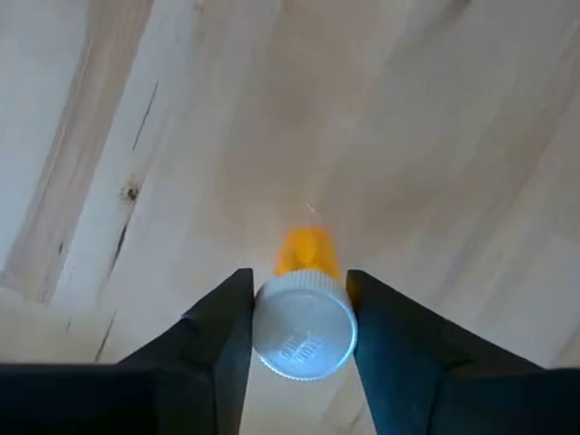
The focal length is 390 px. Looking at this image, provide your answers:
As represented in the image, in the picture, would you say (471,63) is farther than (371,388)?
Yes

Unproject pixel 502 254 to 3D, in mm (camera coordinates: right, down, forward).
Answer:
(91, 16, 171)

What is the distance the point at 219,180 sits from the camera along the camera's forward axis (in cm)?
16.6

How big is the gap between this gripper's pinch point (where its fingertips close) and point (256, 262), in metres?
0.07

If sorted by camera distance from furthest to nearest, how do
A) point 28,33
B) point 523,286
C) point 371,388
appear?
point 523,286 → point 28,33 → point 371,388

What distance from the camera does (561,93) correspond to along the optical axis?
6.13 inches

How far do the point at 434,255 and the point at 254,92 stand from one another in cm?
10.3

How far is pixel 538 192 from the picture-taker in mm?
165

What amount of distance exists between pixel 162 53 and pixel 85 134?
0.05 metres

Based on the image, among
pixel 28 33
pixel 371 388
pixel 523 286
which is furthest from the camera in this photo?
pixel 523 286

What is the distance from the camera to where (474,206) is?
16.6cm

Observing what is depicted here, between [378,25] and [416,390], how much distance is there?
0.13m

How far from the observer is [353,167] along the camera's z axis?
16.4cm

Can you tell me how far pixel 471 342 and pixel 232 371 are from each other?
42 millimetres

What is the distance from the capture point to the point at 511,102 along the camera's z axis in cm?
15.7

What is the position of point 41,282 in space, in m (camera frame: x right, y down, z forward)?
(-0.117, 0.030, 0.177)

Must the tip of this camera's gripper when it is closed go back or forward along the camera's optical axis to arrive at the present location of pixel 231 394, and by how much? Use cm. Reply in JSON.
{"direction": "back", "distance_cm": 4.0}

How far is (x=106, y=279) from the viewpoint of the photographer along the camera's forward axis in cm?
17.7

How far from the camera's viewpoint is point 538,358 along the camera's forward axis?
18.2 centimetres

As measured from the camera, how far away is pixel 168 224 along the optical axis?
0.17 m

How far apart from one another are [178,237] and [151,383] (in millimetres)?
143

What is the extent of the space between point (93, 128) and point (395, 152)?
127 millimetres

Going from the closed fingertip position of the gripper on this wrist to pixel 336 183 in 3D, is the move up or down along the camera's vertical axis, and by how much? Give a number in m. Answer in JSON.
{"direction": "up", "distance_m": 0.034}

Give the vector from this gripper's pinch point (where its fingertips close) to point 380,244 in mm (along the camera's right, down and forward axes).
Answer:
(34, -8, 61)

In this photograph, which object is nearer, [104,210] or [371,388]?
[371,388]

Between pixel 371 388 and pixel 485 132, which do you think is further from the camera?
pixel 485 132

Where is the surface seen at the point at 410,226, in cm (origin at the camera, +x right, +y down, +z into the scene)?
(5.1, 0.4, 16.9)
